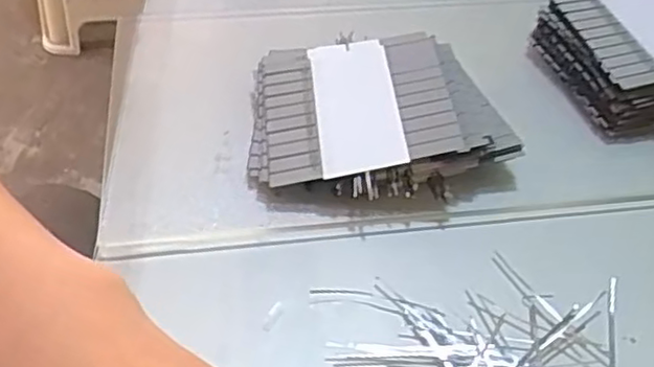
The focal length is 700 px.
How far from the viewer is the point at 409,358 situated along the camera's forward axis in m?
0.237

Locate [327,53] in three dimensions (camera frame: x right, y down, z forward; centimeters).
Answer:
(0.0, -6.2, 33.4)

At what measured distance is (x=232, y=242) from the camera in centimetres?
27.1

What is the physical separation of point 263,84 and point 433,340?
0.147 m

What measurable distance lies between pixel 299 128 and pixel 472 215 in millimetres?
81

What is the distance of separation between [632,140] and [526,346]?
0.130 meters

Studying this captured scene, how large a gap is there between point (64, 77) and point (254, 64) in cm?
146.5

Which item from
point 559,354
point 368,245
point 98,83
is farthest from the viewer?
point 98,83

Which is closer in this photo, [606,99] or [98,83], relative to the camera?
[606,99]

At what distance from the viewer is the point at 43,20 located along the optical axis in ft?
5.431

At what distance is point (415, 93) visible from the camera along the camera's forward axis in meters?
0.334

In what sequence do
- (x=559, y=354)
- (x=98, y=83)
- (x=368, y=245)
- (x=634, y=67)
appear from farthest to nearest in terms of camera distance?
(x=98, y=83), (x=634, y=67), (x=368, y=245), (x=559, y=354)

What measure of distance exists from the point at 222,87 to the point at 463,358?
17.3cm

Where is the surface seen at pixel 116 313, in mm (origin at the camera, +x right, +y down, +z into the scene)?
(-59, 36, 193)

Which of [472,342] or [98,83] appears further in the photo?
[98,83]

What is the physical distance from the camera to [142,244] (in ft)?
0.876

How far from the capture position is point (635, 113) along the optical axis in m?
0.317

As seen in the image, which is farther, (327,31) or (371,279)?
(327,31)

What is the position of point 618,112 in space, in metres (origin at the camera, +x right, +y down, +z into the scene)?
(0.130, -0.032, 0.316)

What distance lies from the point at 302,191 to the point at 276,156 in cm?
2.0

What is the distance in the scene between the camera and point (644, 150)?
1.025 ft

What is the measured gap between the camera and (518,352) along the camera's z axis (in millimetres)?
239

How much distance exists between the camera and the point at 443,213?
28.2cm
